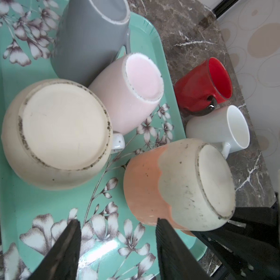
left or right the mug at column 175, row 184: right
